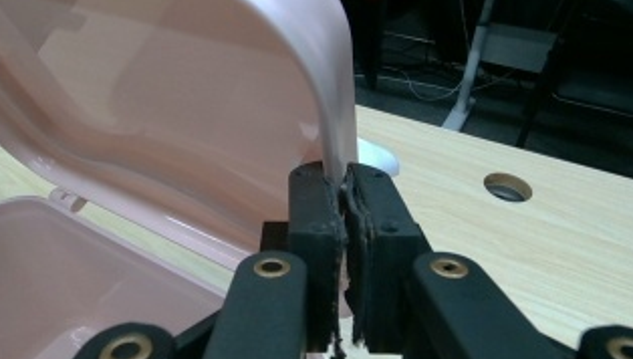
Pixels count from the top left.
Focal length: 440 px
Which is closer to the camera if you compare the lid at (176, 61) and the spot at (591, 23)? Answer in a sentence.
Between the lid at (176, 61) and the spot at (591, 23), the one that comes first in depth is the lid at (176, 61).

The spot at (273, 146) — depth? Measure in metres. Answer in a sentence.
From where the picture was taken, the spot at (273, 146) is about 0.158 metres away.

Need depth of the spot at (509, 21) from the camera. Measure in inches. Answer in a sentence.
The spot at (509, 21) has a depth from the camera of 66.3 inches.

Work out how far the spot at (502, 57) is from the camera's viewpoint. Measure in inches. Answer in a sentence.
The spot at (502, 57) has a depth from the camera of 63.9 inches.

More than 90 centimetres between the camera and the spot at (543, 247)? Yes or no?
No

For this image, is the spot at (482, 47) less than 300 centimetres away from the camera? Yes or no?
Yes

